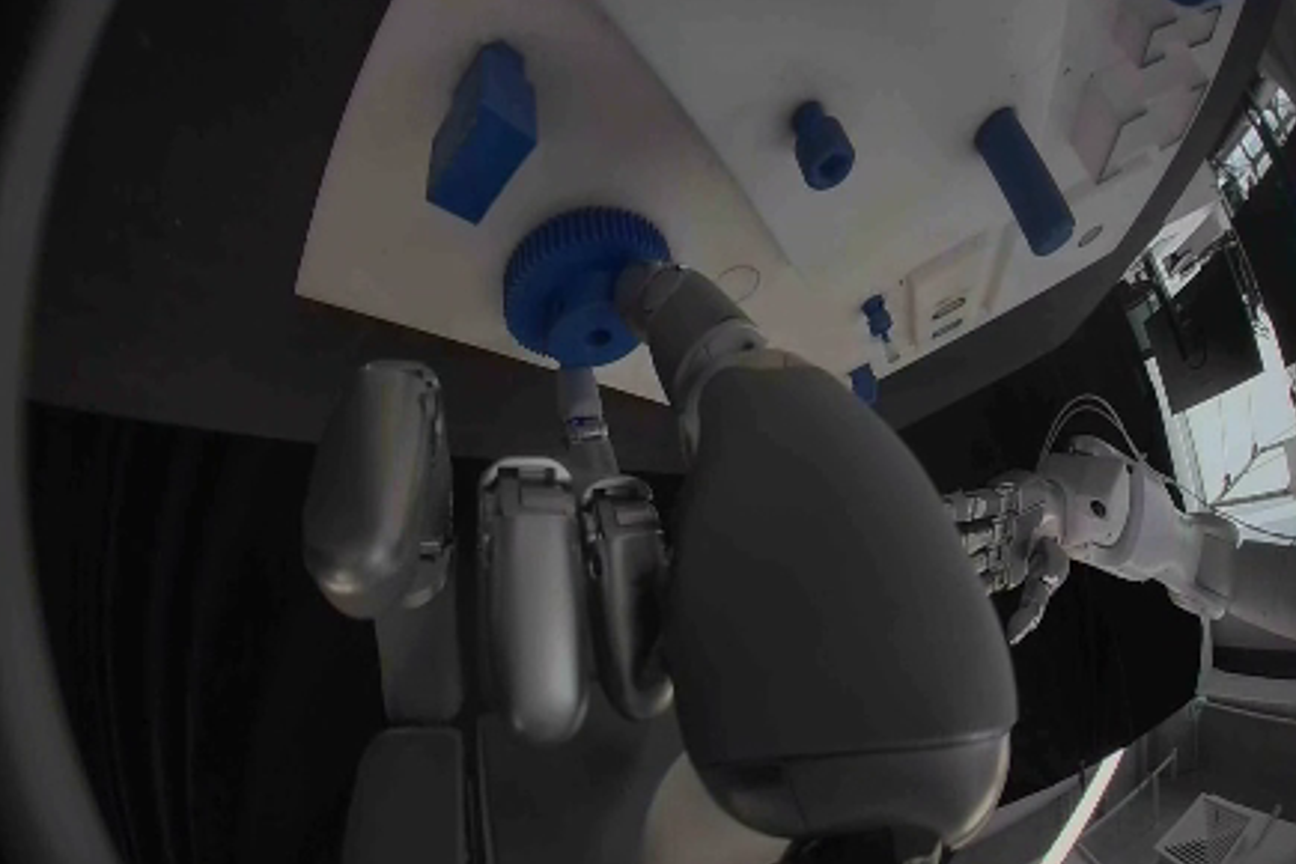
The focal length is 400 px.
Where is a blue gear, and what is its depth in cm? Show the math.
Location: (585, 287)
Edges: (552, 358), (606, 210)
Size in the image = sqrt((606 - 552)^2 + (358 - 210)^2) = 158 px
Real size ≈ 4.7 cm
Distance = focal length * real size / size in the image = 400 * 4.7 / 158 = 11.9 cm
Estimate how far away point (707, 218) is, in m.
0.132
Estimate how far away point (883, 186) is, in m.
0.115
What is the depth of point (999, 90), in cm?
8.2
